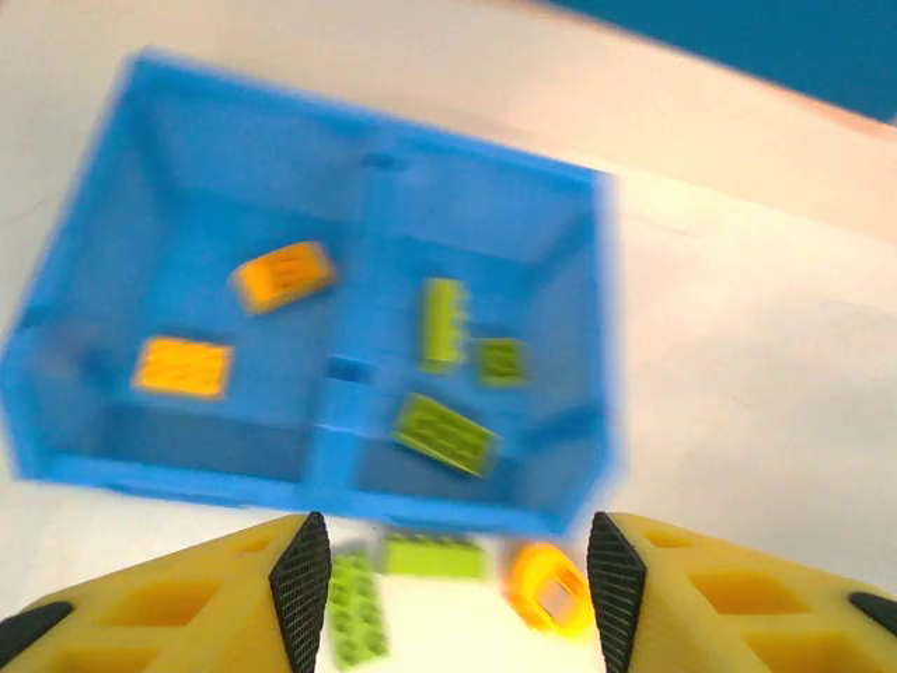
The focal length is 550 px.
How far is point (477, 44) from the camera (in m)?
0.440
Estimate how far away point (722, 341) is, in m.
0.504
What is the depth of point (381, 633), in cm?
33.6
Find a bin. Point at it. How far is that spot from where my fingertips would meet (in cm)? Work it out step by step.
Where the fingertips would meet: at (458, 541), depth ≈ 9.4 cm
Bin: at (198, 476), depth ≈ 29.6 cm
Ahead = object depth - fingertip depth = 29.6 - 9.4 = 20.2 cm
Right of the fingertips ≈ -13.7 cm
Down from the fingertips ≈ 4.1 cm
Straight-line distance = √(ahead² + right² + down²) = √(20.2² + (-13.7)² + 4.1²) = 24.7 cm
